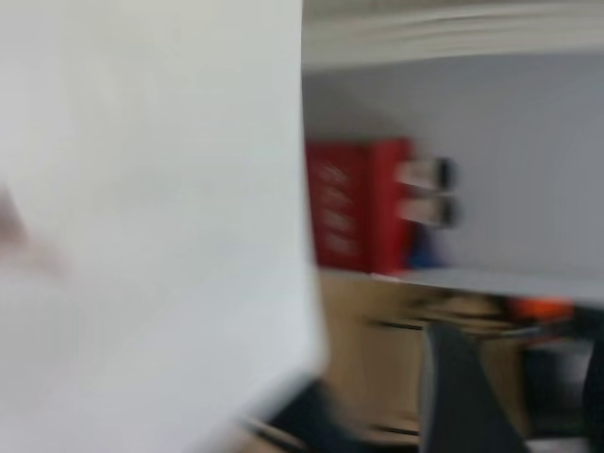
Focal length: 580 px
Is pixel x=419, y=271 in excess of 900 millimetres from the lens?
yes

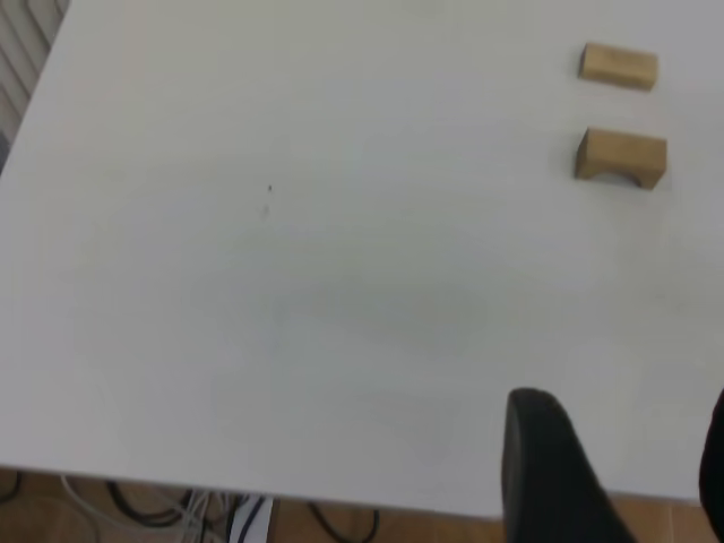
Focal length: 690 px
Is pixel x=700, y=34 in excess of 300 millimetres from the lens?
yes

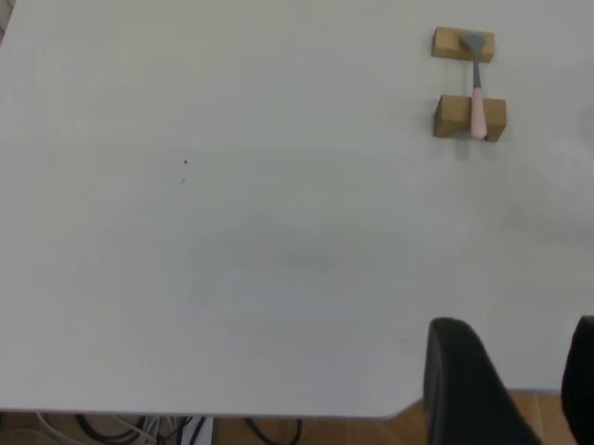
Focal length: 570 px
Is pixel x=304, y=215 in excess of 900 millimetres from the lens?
no

